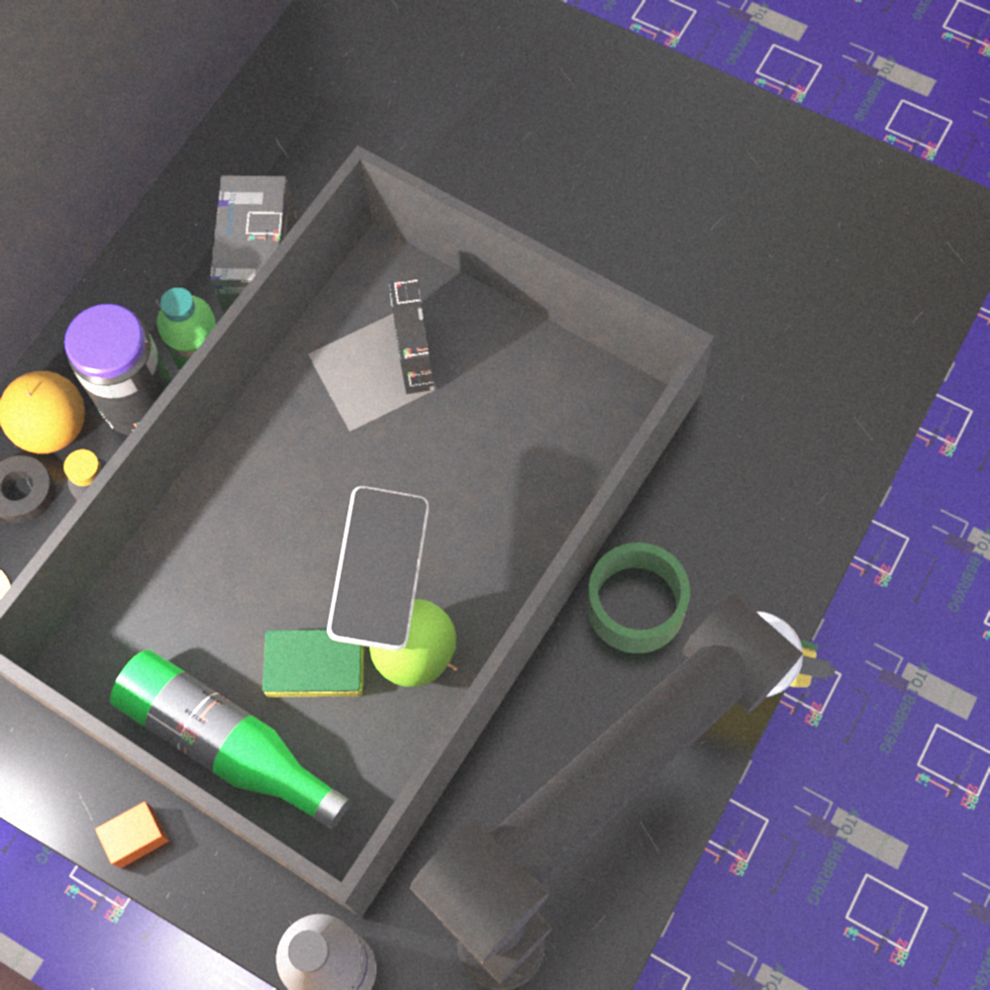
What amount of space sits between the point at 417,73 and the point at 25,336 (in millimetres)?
532

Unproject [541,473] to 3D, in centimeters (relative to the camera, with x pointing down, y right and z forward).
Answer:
(-2.1, 4.5, 145.3)

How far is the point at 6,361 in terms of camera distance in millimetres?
1680

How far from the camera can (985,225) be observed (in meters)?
1.55

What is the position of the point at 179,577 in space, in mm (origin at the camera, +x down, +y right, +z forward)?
(79, -301, 1423)

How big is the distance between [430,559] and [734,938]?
35.70 inches

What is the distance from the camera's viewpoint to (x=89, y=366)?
135.3cm

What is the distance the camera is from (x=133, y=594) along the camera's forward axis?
1.42 meters

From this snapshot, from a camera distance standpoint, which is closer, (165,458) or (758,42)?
(165,458)

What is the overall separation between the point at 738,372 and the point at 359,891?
0.63m

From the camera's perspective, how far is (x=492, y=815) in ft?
4.38

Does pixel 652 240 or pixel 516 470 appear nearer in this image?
pixel 516 470

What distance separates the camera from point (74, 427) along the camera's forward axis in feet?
4.73

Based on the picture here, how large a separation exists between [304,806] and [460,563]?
0.899 ft

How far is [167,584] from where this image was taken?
4.660 feet

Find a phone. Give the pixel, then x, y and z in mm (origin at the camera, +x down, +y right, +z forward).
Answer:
[378,568], at (66, -103, 1323)

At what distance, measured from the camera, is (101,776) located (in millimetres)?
1357

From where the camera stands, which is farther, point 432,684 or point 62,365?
point 62,365
